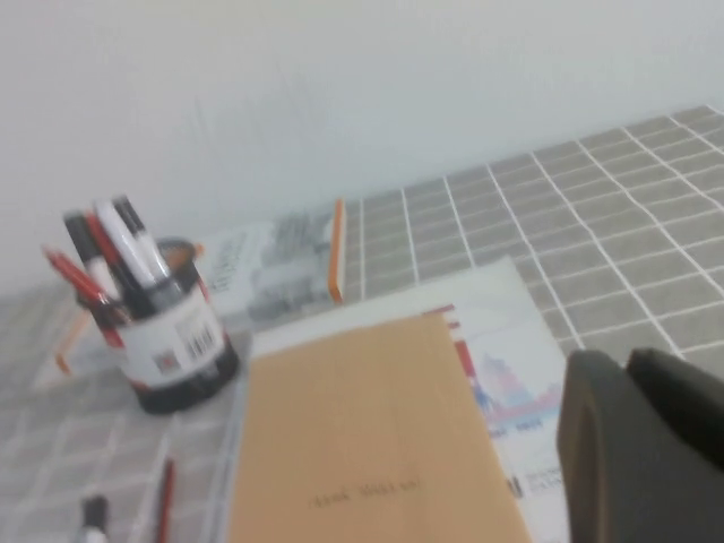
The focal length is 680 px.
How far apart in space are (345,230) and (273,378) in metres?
0.284

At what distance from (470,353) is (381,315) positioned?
0.088 metres

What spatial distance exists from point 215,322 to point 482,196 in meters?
0.313

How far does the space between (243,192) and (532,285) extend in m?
0.401

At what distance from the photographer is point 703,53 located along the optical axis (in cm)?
71.1

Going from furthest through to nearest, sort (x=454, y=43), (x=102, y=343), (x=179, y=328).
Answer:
(x=454, y=43) → (x=102, y=343) → (x=179, y=328)

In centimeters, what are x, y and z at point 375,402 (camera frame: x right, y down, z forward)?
(1.3, 7.3, 40.6)

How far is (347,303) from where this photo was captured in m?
0.571

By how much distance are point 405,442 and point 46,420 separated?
0.335 metres

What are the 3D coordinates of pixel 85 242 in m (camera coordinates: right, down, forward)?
(-0.190, -0.026, 0.489)

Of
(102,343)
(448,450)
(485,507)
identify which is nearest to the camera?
(485,507)

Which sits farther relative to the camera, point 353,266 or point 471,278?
point 353,266

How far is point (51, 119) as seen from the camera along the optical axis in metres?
0.756

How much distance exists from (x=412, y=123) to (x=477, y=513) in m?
0.516

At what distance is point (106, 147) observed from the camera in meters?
0.774

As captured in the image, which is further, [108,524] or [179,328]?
[179,328]

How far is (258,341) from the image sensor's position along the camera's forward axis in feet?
1.730

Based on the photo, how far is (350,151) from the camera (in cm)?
76.8

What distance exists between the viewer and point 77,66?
2.384 ft

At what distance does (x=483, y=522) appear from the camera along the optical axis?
12.39 inches

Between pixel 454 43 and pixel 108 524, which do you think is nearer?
pixel 108 524

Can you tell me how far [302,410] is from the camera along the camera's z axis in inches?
16.40

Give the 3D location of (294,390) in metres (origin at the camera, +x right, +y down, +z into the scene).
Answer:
(-0.037, 0.072, 0.437)
